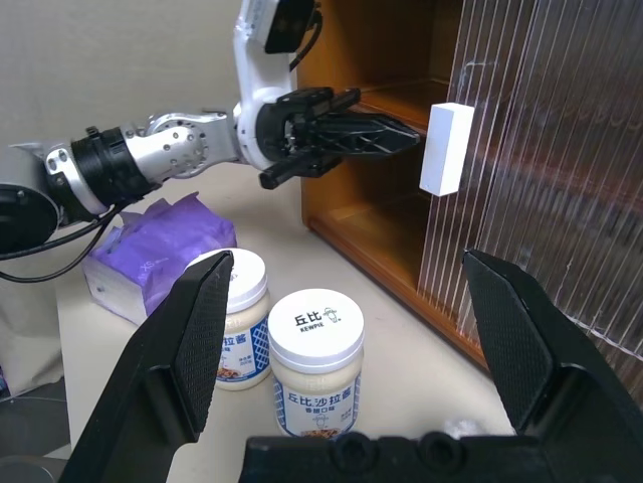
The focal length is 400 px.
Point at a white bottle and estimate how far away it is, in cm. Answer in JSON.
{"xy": [315, 324], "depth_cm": 22.5}
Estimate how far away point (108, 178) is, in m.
0.294
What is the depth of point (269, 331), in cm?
22.2
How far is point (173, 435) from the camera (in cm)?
7.4
